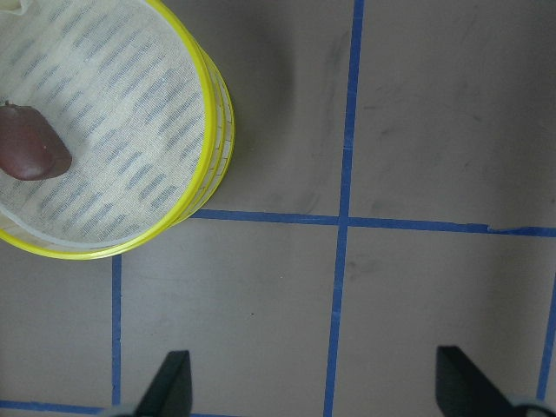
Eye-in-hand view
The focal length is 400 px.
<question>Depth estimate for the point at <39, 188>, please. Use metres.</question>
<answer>Looks like 0.343 m.</answer>
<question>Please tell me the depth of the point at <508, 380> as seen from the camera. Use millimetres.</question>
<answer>Approximately 448 mm.</answer>
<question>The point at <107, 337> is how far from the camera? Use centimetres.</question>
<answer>About 45.2 cm.</answer>
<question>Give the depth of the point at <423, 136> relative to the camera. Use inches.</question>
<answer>The camera is 16.3 in from the point at <423, 136>.</answer>
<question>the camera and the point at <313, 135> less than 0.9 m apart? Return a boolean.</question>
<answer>true</answer>
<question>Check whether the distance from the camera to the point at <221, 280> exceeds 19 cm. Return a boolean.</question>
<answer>true</answer>
